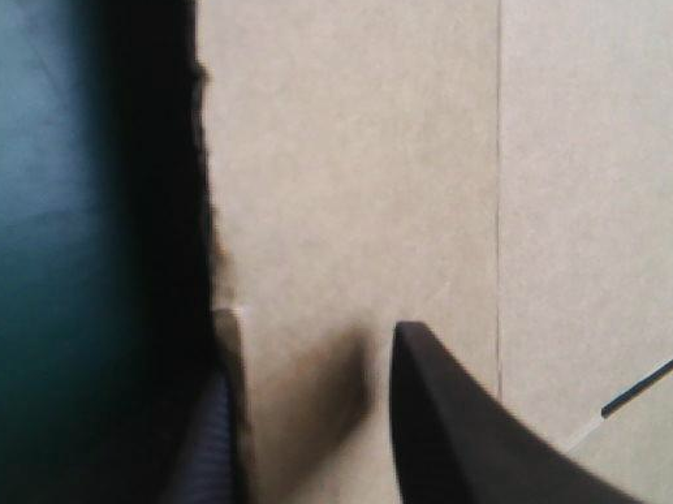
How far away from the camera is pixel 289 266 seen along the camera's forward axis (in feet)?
0.39

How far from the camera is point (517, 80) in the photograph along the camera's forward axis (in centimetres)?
16.6

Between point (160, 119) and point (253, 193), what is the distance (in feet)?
0.07

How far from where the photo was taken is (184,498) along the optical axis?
70 millimetres

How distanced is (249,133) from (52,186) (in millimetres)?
32

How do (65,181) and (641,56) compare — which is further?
(641,56)

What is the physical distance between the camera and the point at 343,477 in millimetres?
139

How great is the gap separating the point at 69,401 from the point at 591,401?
0.589ft

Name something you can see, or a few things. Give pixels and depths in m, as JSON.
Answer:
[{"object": "box", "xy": [345, 119], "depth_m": 0.123}]

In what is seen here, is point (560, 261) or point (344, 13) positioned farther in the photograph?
point (560, 261)

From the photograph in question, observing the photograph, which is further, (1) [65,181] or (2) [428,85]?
(2) [428,85]

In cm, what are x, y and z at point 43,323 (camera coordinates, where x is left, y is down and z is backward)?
(4.7, 1.2, -10.4)

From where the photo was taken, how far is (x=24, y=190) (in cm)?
9.8

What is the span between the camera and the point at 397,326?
117 millimetres

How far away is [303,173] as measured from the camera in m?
0.12

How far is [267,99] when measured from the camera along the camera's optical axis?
0.358 ft

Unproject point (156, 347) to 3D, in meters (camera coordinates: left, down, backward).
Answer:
(0.033, 0.017, -0.118)
